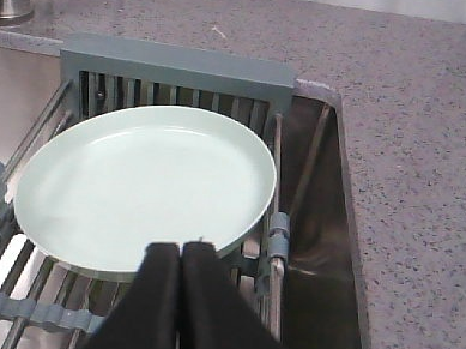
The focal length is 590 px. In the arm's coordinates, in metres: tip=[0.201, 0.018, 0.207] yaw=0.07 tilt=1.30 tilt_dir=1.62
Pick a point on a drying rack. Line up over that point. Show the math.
Drying rack: at (109, 72)
Where the gripper would land: below the image
Offset right in the image ≈ -0.044 m
Offset up in the image ≈ 0.348 m
Image right, in the arm's axes = (cos(yaw), sin(yaw)) = (cos(0.07), sin(0.07)) = (0.998, 0.070)
Image up, in the arm's axes = (-sin(yaw), cos(yaw)) = (-0.070, 0.998)
Move = offset right × image right + offset up × image up = -0.044 × (0.998, 0.070) + 0.348 × (-0.070, 0.998) = (-0.068, 0.344) m
New position = tip + move = (0.201, 0.018) + (-0.068, 0.344) = (0.133, 0.362) m
Length of the move = √((-0.068)² + 0.344²) = 0.351 m
Lined up before moving (within 0.02 m)? 0.351 ≥ 0.02, so no
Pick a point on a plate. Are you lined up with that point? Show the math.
Plate: at (131, 179)
Where the gripper would land: below the image
Offset right in the image ≈ -0.018 m
Offset up in the image ≈ 0.258 m
Image right, in the arm's axes = (cos(yaw), sin(yaw)) = (cos(0.07), sin(0.07)) = (0.998, 0.070)
Image up, in the arm's axes = (-sin(yaw), cos(yaw)) = (-0.070, 0.998)
Move = offset right × image right + offset up × image up = -0.018 × (0.998, 0.070) + 0.258 × (-0.070, 0.998) = (-0.036, 0.256) m
New position = tip + move = (0.201, 0.018) + (-0.036, 0.256) = (0.165, 0.274) m
Length of the move = √((-0.036)² + 0.256²) = 0.259 m
Lined up (within 0.02 m)? 0.259 ≥ 0.02, so no
